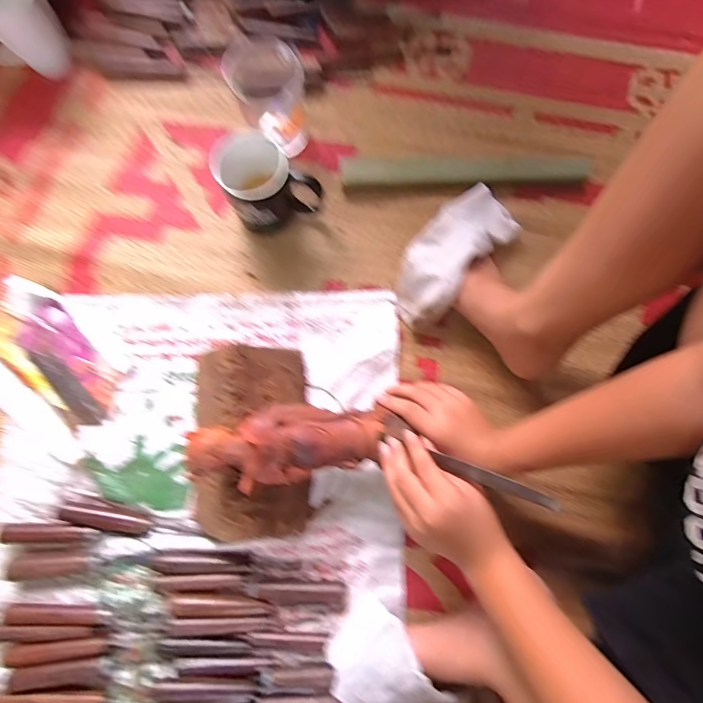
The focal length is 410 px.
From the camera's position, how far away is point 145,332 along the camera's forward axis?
505mm

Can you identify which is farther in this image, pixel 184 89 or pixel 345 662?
pixel 184 89

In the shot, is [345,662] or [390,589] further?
[390,589]

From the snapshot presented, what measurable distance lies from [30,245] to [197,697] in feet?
1.889

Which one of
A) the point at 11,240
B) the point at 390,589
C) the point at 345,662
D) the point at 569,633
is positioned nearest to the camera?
the point at 569,633

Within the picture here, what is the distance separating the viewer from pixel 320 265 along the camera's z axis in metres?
0.536

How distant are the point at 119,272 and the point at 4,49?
342 mm

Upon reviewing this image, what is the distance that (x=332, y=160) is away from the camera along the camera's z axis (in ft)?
1.818

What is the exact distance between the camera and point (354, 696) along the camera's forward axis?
0.408 metres

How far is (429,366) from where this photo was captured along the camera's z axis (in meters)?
0.512

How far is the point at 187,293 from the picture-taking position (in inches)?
20.41

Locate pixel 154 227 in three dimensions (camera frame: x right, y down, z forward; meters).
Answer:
(-0.264, -0.166, 0.545)

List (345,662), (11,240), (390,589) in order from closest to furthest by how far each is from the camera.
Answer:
(345,662) < (390,589) < (11,240)

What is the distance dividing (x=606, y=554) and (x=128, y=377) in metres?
0.593

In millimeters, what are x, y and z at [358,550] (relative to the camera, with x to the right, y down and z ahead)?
(9, 230, 471)

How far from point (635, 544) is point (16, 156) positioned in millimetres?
920

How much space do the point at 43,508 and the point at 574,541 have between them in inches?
24.30

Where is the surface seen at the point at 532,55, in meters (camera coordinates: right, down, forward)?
(0.265, -0.431, 0.589)

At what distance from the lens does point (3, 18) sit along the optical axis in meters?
0.503

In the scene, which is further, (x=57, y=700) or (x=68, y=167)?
(x=68, y=167)

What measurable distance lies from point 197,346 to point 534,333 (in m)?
0.393

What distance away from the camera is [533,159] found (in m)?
0.553

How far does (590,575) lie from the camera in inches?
18.02
